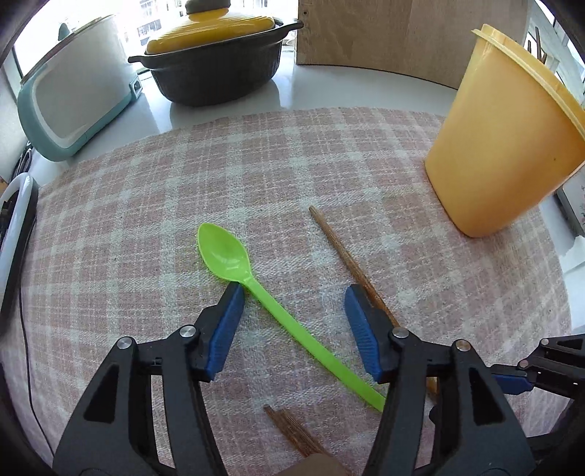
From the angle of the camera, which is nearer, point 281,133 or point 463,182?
point 463,182

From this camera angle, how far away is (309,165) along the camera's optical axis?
16.6 cm

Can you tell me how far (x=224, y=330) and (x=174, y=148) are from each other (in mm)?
163

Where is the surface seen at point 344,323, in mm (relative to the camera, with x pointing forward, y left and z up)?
(118, -29, -52)

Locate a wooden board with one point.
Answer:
(402, 33)

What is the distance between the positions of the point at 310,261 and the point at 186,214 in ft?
0.29

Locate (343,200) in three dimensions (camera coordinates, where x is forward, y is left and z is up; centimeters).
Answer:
(15.4, -3.5, 2.2)

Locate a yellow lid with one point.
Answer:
(211, 34)

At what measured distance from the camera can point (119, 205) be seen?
0.472 ft

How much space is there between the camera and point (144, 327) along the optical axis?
0.356ft

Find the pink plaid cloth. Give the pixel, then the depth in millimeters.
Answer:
[183, 176], 158 millimeters

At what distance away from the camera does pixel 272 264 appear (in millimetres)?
132

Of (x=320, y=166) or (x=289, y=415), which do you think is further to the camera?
(x=320, y=166)

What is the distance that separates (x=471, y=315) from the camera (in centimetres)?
11.9

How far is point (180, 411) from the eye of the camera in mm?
40

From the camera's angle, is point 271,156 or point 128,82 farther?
point 128,82

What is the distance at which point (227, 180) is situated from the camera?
157 mm

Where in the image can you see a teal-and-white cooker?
(73, 95)

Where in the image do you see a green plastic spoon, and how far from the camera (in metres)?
[255,289], 0.122 metres

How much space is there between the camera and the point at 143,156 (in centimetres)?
16.8

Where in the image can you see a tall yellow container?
[504, 146]

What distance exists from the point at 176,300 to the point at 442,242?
188mm

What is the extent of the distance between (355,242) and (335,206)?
2.9 centimetres
